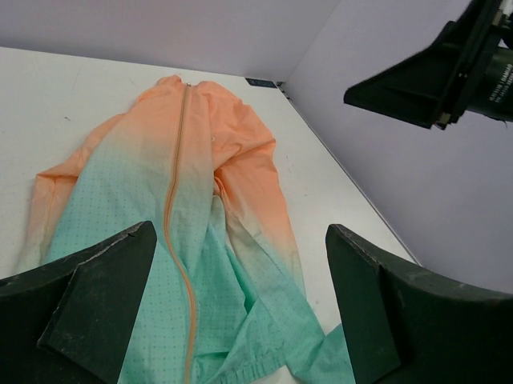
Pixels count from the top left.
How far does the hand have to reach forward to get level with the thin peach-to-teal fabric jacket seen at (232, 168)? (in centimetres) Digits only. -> 32.0
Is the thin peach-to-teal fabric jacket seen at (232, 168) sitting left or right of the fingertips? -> left
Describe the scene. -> A thin garment that fades from peach to teal lies spread on a white table, with an orange strip running down it. Dark gripper fingers reach in from the bottom, and another black gripper-like tool is at the upper right. Plain pale grey-purple surfaces surround the table.
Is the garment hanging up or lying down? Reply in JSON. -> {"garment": "lying down"}
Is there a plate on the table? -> No, there isn't one.
